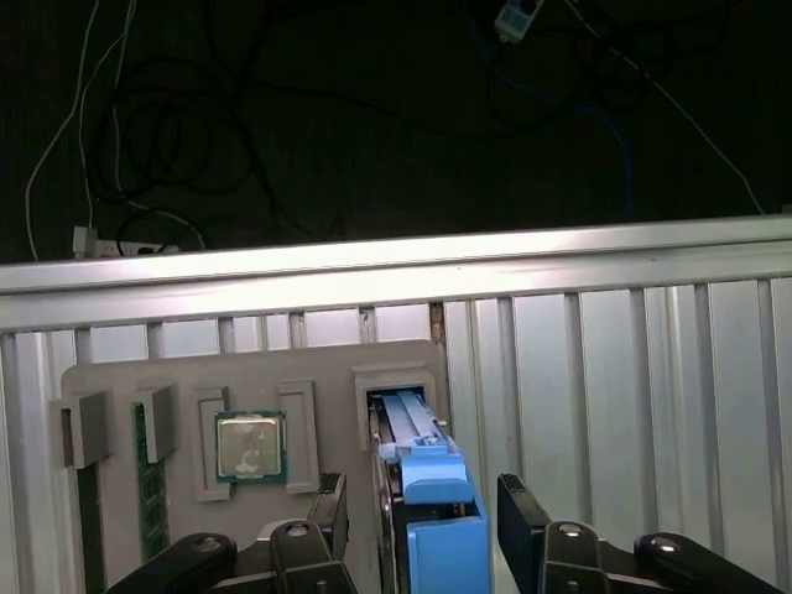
Question: If the two objects were actually the same size, which would look bigger in the image, the processor chip at (250,447) or the disk?
Answer: the disk

Question: If the disk and the processor chip at (250,447) are sorted by x with reverse=True, which ends up last, the processor chip at (250,447) or the disk?
Answer: the processor chip

Question: In the camera view, does sliding the disk away from the processor chip at (250,447) mean moving it left or right?
Answer: right

